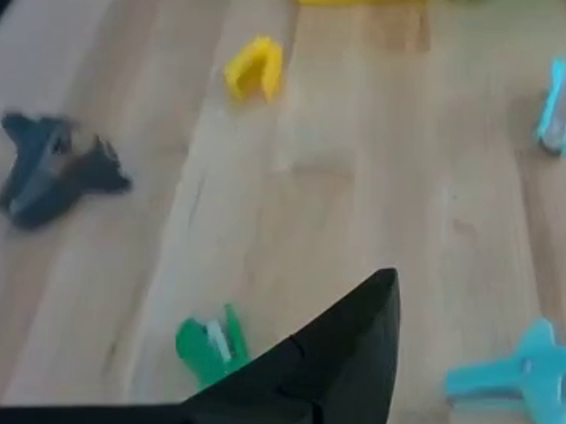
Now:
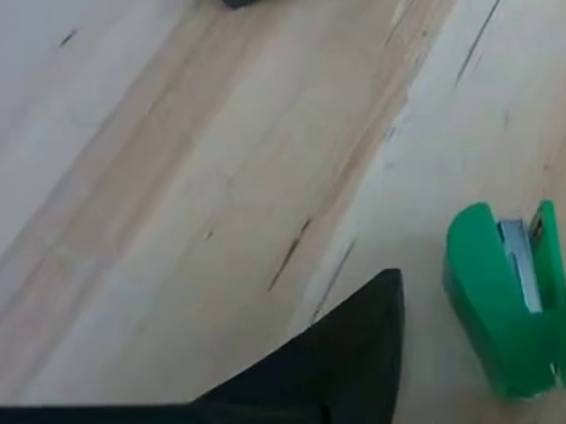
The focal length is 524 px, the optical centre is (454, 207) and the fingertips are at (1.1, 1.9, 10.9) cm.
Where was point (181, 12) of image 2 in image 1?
out of view
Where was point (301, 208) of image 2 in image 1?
[107, 339]
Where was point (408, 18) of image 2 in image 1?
[151, 201]
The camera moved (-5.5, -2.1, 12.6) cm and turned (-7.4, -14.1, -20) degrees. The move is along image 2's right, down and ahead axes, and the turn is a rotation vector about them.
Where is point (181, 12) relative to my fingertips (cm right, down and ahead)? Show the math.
In image 1: out of view, so can't triangulate
Depth by eye: about 15.0 cm
Right of the camera = (x - centre x) * depth / focal length = (181 - 454) * 15.0 / 524 = -7.8 cm
Down from the camera = (y - centre y) * depth / focal length = (12 - 207) * 15.0 / 524 = -5.6 cm
From the fingertips = (right, down, depth) - fingertips = (-7.8, -5.6, 15.0) - (1.1, 1.9, 10.9) = (-8.9, -7.5, 4.1) cm
Between the fingers? no
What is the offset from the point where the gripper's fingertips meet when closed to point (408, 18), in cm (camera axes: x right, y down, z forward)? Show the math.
In image 1: (151, 201)
Lens distortion: small
Corrected for the turn = (151, 201) rotated by (7.4, 14.1, 20) degrees = (327, 63)
Parallax in x = 327 - 408 = -81 px
Pixels from centre = 327 - 454 = -127 px
Depth = (focal length * move right - pixels from centre * move ahead) / parallax = (524 * (-5.5) - (-127) * 12.6) / (-81) = (-2882 - (-1600.2)) / (-81) = -1281.8 / (-81) = 15.8 cm
Right of the camera = (x - centre x) * depth / focal length = (408 - 454) * 15.8 / 524 = -1.4 cm
Down from the camera = (y - centre y) * depth / focal length = (18 - 207) * 15.8 / 524 = -5.7 cm
From the fingertips = (right, down, depth) - fingertips = (-1.4, -5.7, 15.8) - (1.1, 1.9, 10.9) = (-2.5, -7.6, 4.9) cm
Between the fingers? no
